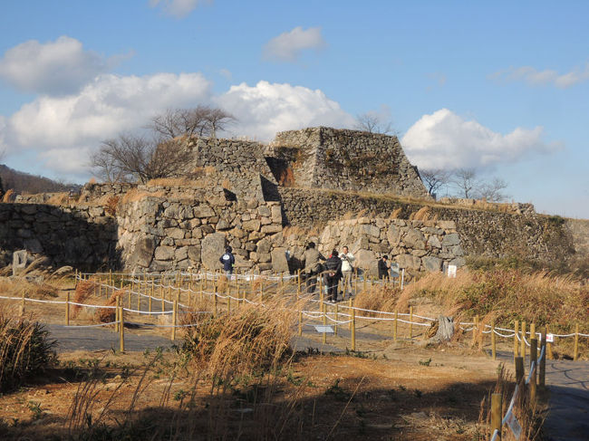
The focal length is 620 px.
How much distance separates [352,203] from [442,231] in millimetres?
11409

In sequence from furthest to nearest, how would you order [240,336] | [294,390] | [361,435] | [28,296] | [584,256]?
[584,256], [28,296], [240,336], [294,390], [361,435]

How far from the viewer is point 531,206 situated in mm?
40125

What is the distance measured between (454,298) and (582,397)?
25.9ft

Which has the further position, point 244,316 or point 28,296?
point 28,296

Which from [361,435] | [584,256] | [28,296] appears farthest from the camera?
[584,256]

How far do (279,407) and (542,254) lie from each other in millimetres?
36101

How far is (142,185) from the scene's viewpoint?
26.2 metres

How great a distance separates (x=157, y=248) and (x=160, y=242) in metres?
0.24

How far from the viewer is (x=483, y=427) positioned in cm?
565

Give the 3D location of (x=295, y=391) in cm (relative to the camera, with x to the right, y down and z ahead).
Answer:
(1, 180, 653)

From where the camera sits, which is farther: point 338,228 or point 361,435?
point 338,228

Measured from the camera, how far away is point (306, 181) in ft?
117

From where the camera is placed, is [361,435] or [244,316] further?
[244,316]

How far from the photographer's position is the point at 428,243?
21953 mm

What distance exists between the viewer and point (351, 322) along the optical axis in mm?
11383

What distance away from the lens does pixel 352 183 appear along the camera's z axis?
36844 millimetres

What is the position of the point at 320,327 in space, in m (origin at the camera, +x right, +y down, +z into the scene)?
(0.44, 1.80, 10.47)

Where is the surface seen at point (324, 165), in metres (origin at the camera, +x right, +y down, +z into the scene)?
(1.78, -3.24, 36.41)

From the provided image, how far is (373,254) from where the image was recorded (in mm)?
21172

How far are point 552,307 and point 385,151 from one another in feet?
84.0

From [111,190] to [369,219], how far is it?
11.2 meters

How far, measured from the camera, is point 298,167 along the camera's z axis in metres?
37.0
